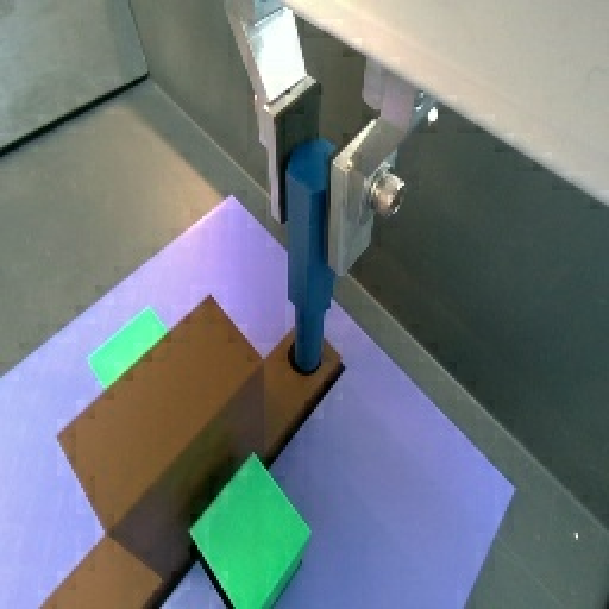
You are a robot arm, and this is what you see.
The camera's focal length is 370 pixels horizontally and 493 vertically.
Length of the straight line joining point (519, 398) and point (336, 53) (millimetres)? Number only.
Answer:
224
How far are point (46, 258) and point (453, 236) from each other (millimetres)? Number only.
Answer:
320
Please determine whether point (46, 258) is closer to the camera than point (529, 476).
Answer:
no
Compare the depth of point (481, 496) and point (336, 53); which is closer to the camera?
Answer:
point (481, 496)
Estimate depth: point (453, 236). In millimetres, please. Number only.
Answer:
254
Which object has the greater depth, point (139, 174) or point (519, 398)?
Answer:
point (139, 174)
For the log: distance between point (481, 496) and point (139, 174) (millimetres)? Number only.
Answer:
344
